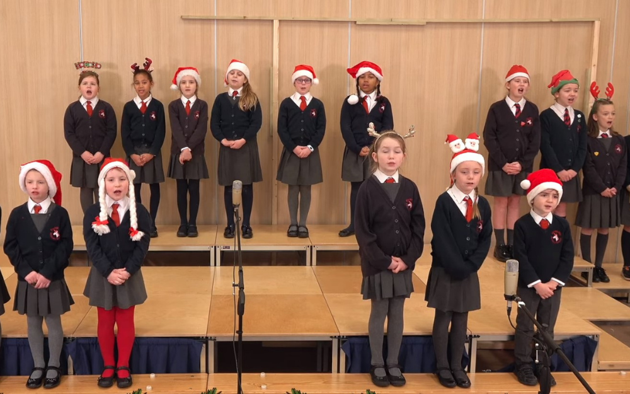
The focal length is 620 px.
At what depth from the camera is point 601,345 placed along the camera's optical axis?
3.91 metres

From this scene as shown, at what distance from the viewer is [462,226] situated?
3.25 meters

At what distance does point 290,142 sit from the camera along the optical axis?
16.2 feet

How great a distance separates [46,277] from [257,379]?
1.24m

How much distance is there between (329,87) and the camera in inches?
216

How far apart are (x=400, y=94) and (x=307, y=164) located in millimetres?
1191

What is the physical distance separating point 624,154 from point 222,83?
3405 millimetres

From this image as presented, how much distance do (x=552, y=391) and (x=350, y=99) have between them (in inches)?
100

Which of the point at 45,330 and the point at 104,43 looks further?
the point at 104,43

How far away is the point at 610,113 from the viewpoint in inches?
195

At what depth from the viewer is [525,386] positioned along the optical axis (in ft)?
11.1

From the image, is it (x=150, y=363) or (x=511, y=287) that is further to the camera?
(x=150, y=363)

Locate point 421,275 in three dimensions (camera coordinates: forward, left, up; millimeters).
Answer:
(4680, -812, -599)

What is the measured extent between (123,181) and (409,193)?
4.89 feet

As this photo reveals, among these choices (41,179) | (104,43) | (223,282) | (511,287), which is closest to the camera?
(511,287)

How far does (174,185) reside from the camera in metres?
5.51

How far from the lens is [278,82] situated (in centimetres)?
541

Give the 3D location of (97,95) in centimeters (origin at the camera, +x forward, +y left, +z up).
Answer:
(517, 182, 85)

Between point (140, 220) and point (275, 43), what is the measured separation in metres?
2.60

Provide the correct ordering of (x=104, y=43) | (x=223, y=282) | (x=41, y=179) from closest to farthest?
(x=41, y=179) < (x=223, y=282) < (x=104, y=43)

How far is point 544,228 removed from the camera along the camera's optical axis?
3.32 m

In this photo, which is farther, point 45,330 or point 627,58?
point 627,58

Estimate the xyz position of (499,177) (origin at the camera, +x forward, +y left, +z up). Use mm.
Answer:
(4969, -1493, 158)
